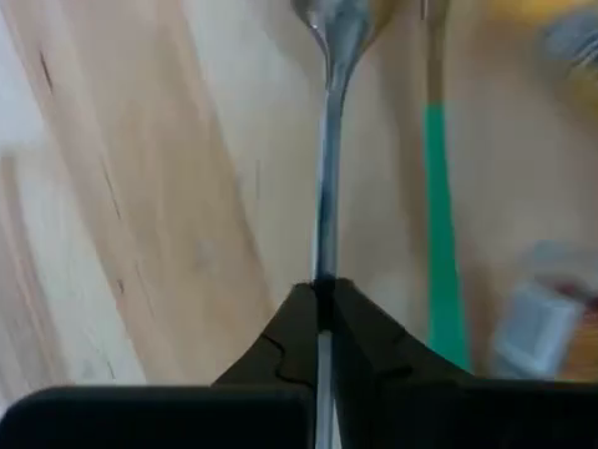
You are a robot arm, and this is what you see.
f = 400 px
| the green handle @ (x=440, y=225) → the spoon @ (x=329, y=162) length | 36 millimetres |
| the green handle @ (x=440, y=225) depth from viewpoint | 115 millimetres |
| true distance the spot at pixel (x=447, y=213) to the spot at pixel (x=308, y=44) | 59 millimetres |
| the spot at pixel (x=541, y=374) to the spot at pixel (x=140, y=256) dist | 104 millimetres |
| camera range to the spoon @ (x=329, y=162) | 110 millimetres |
